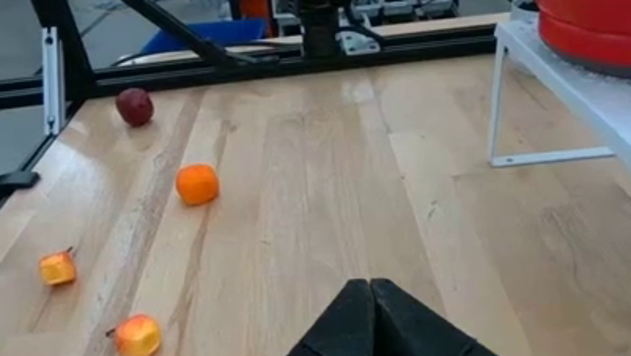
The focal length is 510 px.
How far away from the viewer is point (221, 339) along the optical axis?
0.349 meters

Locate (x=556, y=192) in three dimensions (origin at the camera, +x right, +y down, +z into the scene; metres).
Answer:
(0.216, 0.014, 0.452)

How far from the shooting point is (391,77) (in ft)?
2.342

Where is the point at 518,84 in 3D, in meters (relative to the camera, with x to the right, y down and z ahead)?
(0.259, -0.119, 0.653)

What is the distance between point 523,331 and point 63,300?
347 mm

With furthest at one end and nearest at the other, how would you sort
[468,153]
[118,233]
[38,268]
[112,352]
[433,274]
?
1. [468,153]
2. [118,233]
3. [38,268]
4. [433,274]
5. [112,352]

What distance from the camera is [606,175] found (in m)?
0.467

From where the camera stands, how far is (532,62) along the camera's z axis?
1.214 feet

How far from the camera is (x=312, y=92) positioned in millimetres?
701

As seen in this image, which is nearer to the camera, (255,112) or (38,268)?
(38,268)

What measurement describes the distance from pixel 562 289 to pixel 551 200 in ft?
0.363

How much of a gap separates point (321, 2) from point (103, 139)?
1.131 feet

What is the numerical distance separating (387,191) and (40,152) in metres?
0.440

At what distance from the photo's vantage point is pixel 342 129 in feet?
1.963

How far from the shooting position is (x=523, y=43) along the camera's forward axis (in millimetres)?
388

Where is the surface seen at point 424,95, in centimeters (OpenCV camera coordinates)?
(13.8, -10.4, 65.3)

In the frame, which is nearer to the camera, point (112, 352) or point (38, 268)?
point (112, 352)

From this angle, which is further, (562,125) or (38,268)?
(562,125)

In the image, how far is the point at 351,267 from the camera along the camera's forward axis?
40.0 cm

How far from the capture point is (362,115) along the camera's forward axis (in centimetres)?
62.4

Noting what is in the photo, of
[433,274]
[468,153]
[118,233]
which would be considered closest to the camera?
[433,274]

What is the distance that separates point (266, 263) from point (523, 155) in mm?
280

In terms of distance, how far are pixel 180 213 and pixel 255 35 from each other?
212.2cm
